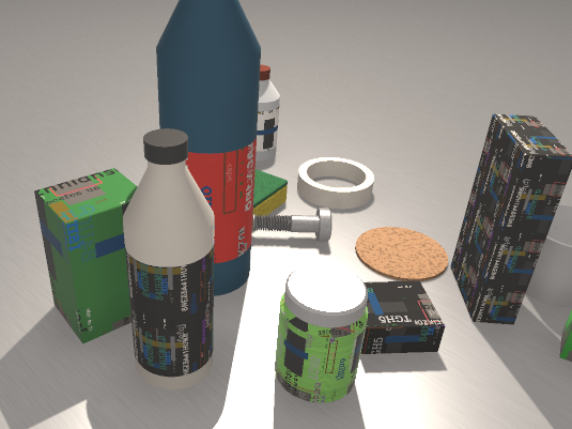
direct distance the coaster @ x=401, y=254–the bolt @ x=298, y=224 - 0.12 m
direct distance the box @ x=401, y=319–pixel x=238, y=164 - 0.19 m
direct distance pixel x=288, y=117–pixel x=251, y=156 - 0.48 m
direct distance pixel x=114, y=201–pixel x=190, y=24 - 0.15 m
